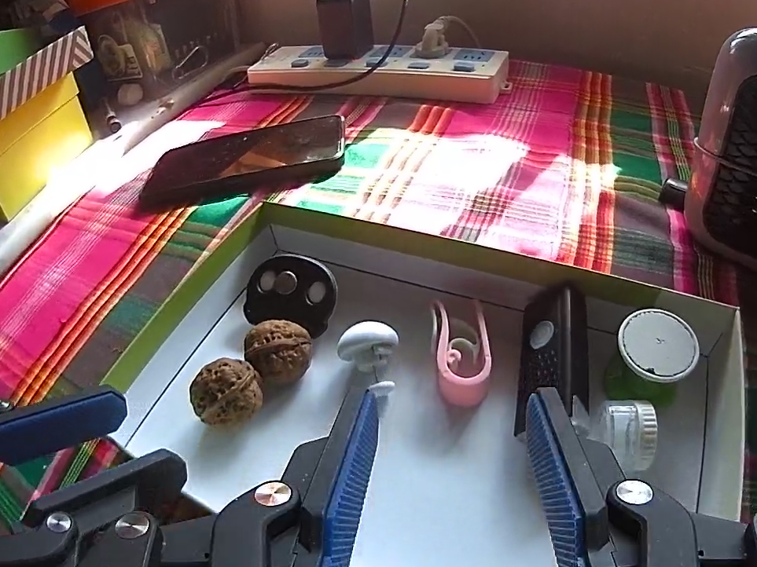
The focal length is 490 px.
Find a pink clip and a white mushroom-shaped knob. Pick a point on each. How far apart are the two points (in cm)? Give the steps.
Pink clip: pixel (461, 356), depth ≈ 19.9 cm
White mushroom-shaped knob: pixel (370, 342), depth ≈ 19.1 cm
Offset in the image plane ≈ 3.7 cm
Depth offset = 19.9 - 19.1 = 0.8 cm
Distance = √(offset in the image plane² + depth offset²) = √(3.7² + 0.8²) = 3.8 cm
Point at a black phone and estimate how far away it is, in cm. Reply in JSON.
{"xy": [292, 155], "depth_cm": 32.2}
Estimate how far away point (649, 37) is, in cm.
44.3
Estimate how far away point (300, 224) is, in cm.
24.2
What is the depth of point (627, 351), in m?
0.17
